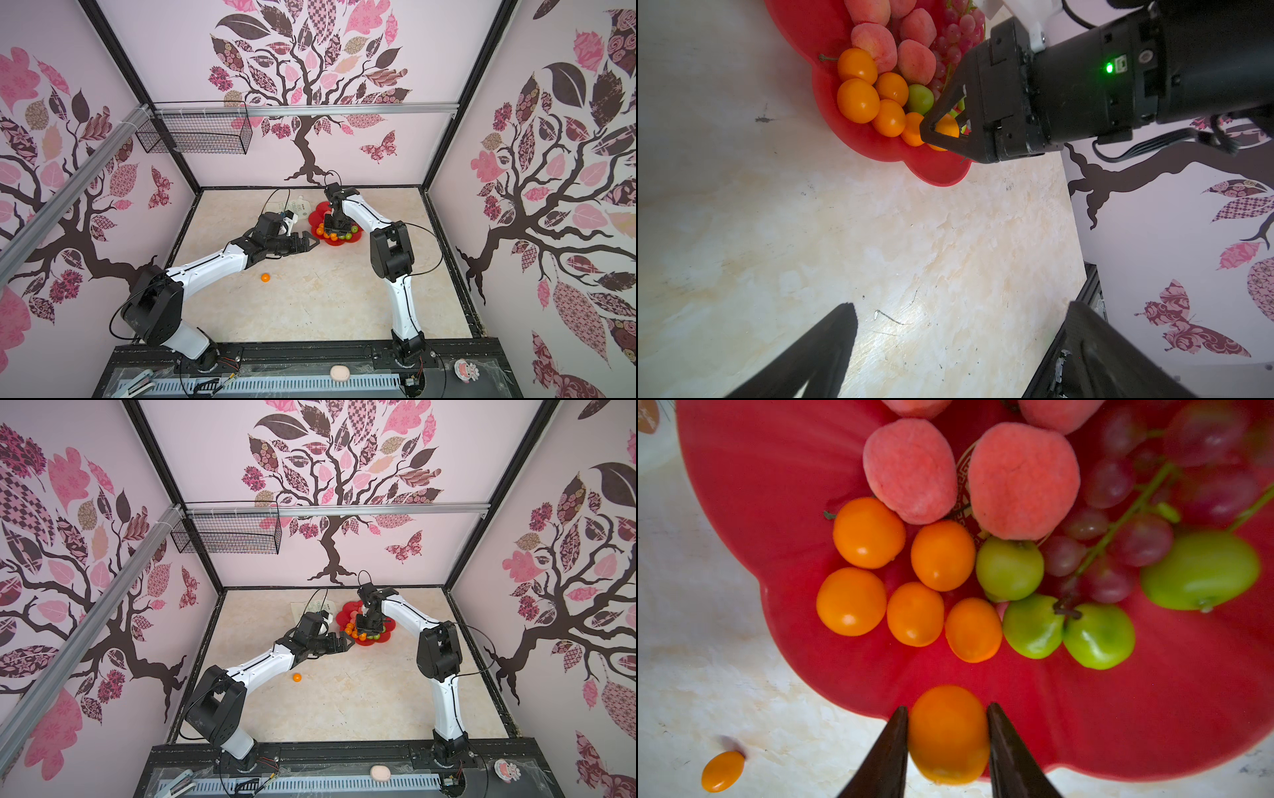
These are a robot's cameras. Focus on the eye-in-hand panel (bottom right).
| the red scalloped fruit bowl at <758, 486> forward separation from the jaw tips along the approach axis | 5 cm |
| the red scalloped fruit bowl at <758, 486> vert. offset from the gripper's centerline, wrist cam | up 8 cm |
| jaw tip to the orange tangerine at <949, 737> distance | 2 cm |
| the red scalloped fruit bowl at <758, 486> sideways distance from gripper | left 8 cm |
